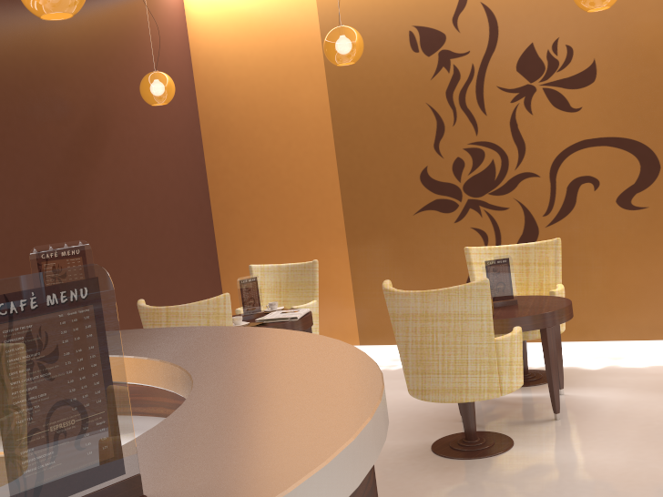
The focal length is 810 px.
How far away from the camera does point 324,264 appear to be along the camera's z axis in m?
7.75

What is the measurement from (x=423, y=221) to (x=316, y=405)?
546 cm

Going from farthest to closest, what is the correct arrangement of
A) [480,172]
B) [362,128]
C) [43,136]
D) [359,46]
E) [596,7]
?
[362,128], [480,172], [43,136], [359,46], [596,7]

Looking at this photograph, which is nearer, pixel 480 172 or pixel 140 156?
pixel 480 172

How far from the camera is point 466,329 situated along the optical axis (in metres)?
4.36

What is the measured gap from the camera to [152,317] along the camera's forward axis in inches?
206

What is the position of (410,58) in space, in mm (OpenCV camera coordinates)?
(692, -1670, 7085)

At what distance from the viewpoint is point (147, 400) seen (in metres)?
3.07

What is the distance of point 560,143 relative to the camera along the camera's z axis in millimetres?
6574

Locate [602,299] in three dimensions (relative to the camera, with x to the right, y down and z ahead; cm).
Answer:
(218, 41, 657)

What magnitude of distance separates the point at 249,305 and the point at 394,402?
133 cm

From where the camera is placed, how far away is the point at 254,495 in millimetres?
1344

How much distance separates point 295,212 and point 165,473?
6.37 meters

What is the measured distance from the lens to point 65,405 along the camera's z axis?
1.31 m

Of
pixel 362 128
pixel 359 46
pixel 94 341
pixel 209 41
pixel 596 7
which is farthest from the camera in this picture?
pixel 209 41

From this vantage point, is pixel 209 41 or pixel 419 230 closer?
pixel 419 230

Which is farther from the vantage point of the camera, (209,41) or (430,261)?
(209,41)

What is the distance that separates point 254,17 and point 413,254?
2779 mm

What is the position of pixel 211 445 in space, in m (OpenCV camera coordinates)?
(-0.24, 0.40, 1.65)

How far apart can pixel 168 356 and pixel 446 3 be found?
5.06m

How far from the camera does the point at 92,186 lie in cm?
678

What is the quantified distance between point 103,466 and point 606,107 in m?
5.82

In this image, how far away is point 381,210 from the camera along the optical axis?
7400 mm
